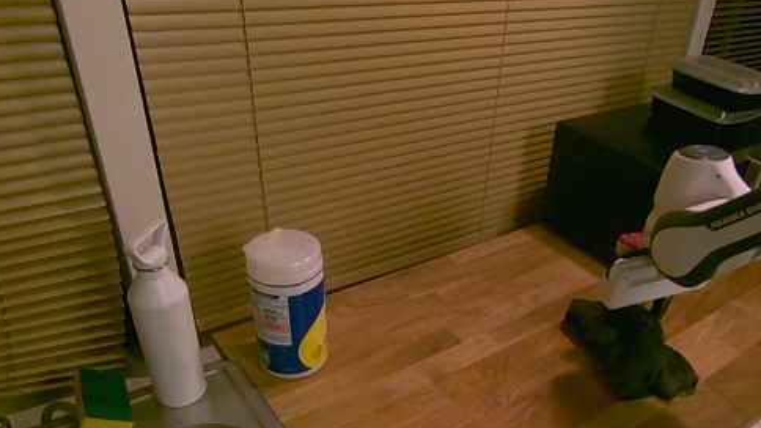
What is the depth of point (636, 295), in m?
0.95
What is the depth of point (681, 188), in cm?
83.4
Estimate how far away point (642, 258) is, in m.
0.92
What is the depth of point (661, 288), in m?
0.96
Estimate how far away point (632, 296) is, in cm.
94.9
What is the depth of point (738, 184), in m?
0.81
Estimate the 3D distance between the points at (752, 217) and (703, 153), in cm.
17.6
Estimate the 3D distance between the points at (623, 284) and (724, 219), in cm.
23.2
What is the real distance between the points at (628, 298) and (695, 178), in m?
0.21
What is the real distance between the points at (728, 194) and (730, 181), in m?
0.02
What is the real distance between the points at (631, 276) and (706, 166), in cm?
18.9
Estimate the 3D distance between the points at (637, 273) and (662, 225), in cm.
15.0
